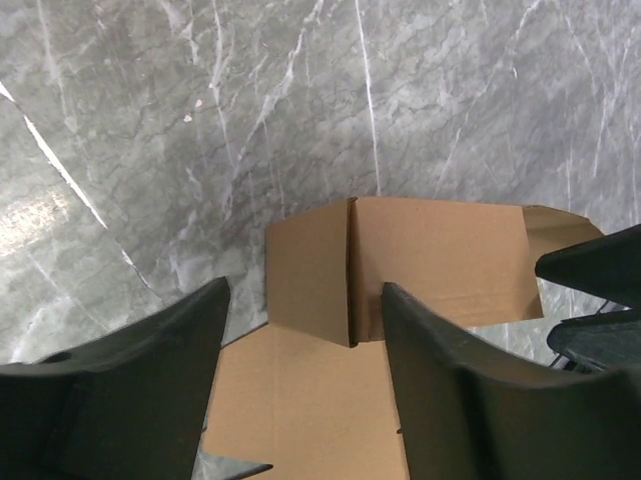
Q: Check the distance from my fingertips to the box at [303, 405]. Answer in m.
A: 0.153 m
